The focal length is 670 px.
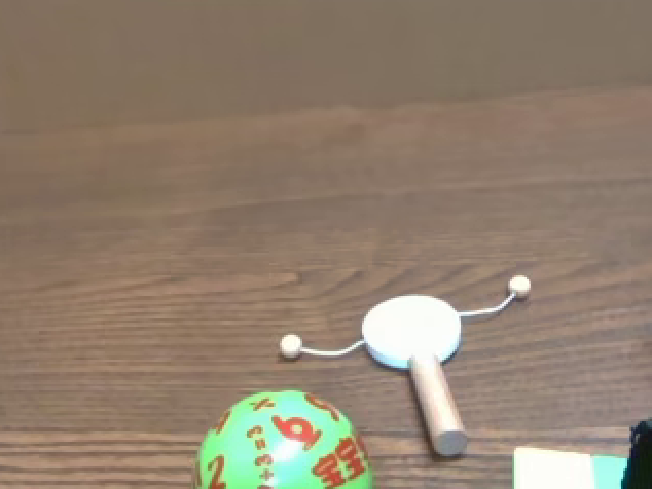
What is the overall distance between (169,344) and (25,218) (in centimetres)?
21.5

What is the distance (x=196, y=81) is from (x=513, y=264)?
0.348 metres

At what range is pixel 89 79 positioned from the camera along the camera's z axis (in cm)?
60.9

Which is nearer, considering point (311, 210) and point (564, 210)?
point (564, 210)

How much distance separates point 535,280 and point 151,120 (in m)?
0.404

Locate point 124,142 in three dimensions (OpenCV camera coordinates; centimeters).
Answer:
(-18.6, -9.4, 60.7)

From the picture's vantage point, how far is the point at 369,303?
0.381 m

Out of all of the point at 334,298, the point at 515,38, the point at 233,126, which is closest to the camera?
the point at 334,298

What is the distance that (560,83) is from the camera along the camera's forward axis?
0.582m

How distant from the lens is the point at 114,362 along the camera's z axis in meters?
0.364

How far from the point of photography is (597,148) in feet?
1.614

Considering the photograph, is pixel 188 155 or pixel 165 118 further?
pixel 165 118

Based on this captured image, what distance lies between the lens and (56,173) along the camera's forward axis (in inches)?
22.45

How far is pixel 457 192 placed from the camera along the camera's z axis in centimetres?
46.7

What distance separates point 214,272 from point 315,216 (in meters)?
0.083

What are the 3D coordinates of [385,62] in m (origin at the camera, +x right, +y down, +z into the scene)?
(0.052, -0.160, 0.582)

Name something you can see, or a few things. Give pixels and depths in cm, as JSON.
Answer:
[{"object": "green ball", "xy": [284, 481], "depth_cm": 22.1}]

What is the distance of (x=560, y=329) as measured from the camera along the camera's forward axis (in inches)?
13.63
